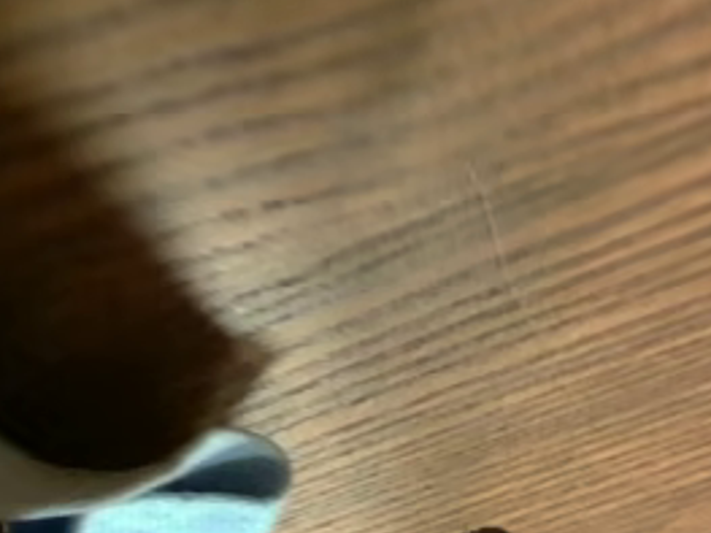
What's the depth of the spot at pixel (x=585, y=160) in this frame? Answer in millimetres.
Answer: Roughly 137 mm.
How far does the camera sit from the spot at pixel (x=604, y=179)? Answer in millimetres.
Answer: About 140 mm.
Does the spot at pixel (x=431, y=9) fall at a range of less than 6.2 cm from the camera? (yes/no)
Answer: No.
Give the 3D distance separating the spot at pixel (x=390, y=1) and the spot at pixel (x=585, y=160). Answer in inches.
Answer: They're about 1.6 in apart.
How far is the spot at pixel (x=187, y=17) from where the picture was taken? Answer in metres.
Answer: I'd estimate 0.112 m.
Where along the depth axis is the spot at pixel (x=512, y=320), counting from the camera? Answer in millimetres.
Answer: I'd say 152 mm.
